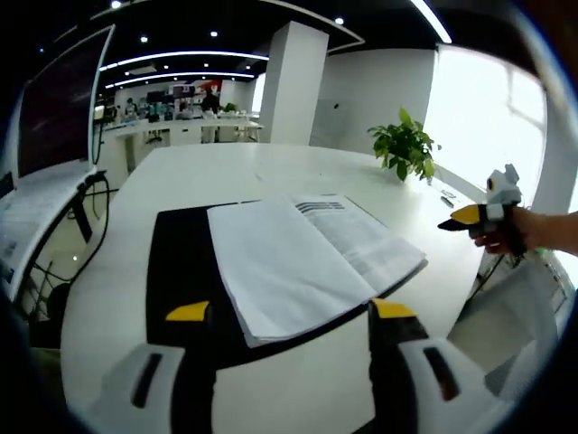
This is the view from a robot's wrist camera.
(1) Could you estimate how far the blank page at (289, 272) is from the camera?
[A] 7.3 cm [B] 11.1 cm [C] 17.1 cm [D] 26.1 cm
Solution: D
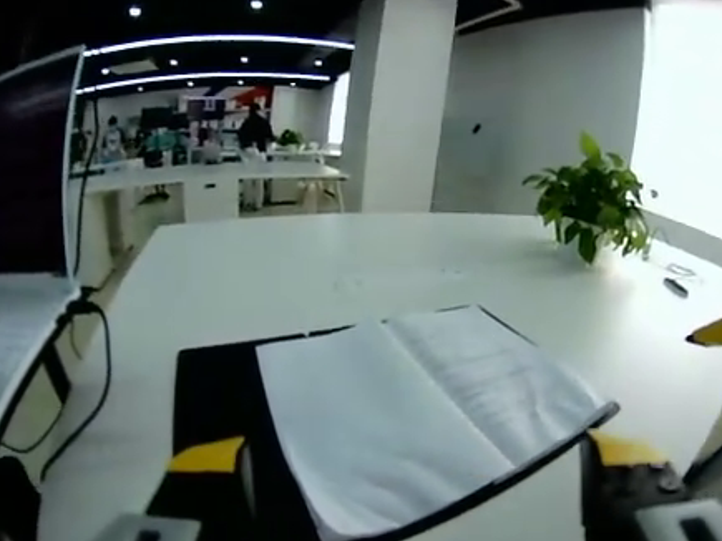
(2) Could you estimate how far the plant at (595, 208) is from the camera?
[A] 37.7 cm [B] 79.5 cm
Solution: B
